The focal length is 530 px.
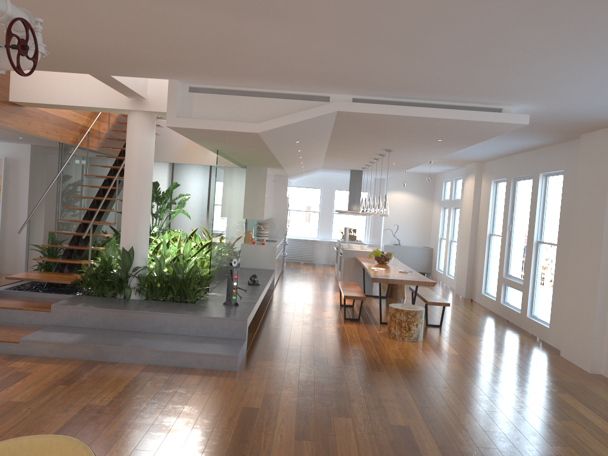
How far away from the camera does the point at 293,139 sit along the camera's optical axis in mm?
6101

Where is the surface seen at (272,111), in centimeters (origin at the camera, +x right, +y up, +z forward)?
(-31, 113, 511)

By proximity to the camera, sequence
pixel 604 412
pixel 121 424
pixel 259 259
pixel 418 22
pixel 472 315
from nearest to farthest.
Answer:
pixel 418 22 < pixel 121 424 < pixel 604 412 < pixel 472 315 < pixel 259 259

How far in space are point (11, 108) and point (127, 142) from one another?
4.67ft

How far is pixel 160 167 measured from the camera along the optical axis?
10508 millimetres

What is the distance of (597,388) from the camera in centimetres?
528

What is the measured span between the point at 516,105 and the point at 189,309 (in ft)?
13.1

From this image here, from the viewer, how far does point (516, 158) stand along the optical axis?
342 inches

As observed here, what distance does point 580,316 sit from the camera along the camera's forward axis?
19.9 feet

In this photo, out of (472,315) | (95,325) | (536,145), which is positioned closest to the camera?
(95,325)

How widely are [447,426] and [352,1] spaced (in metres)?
3.12

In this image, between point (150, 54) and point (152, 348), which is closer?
point (150, 54)

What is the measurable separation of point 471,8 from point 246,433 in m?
3.03

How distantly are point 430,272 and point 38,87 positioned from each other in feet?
34.6

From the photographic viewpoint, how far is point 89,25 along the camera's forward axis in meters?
3.51

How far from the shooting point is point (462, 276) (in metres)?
10.8

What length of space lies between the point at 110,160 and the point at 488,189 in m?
7.04

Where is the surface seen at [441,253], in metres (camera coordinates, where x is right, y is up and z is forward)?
(3.50, -0.66, 13.40)

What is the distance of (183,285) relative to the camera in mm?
6116

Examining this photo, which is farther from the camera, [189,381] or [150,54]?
[189,381]

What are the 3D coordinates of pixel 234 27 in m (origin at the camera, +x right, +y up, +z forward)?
(-0.44, 1.27, 3.33)

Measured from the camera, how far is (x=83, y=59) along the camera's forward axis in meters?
4.43

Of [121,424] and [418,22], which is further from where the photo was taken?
[121,424]
